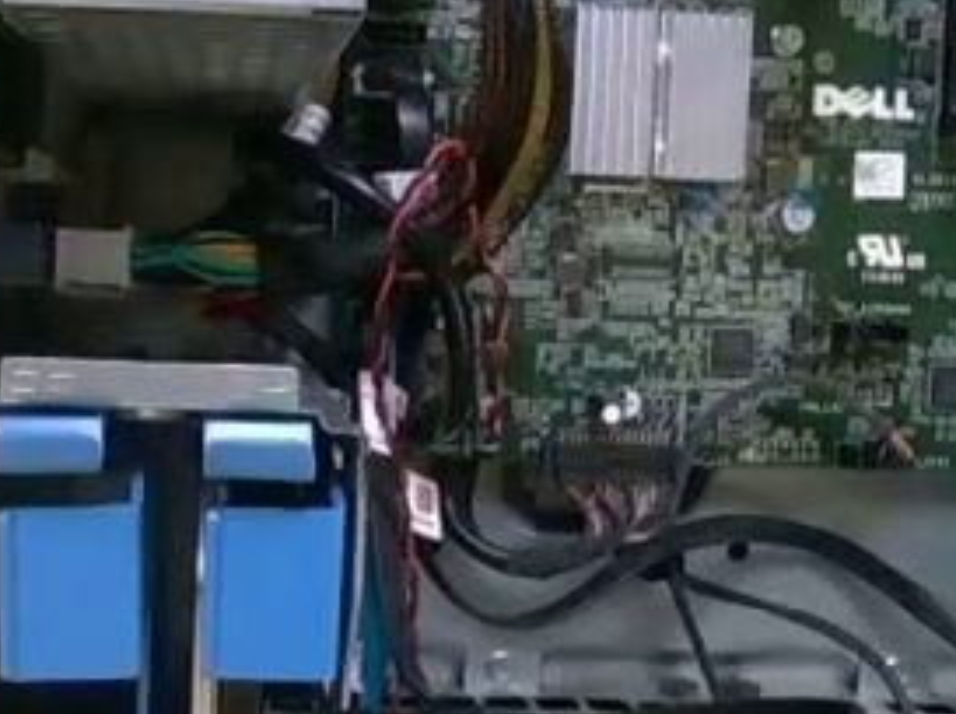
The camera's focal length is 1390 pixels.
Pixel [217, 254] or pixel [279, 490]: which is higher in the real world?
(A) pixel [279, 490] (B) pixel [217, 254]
(A)
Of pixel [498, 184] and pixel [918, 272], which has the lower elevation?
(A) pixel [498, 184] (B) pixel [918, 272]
(B)
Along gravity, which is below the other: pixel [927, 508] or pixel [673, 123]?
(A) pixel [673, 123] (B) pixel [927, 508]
(B)
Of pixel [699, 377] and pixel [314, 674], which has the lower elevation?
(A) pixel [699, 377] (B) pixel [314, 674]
(A)
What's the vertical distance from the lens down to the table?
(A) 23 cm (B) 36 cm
(B)
